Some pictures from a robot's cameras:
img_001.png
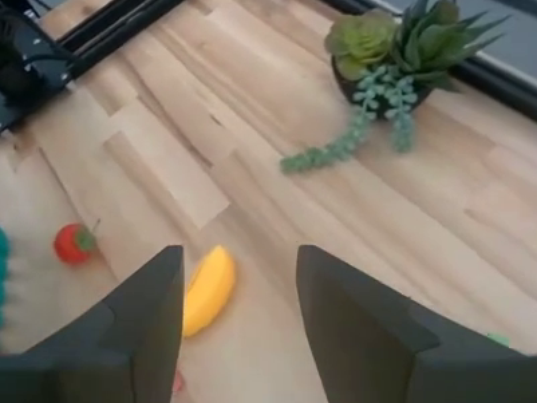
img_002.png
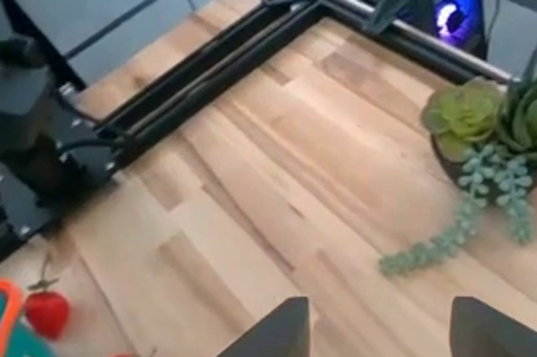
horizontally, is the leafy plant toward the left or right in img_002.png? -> Right.
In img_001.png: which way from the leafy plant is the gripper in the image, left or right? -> Left.
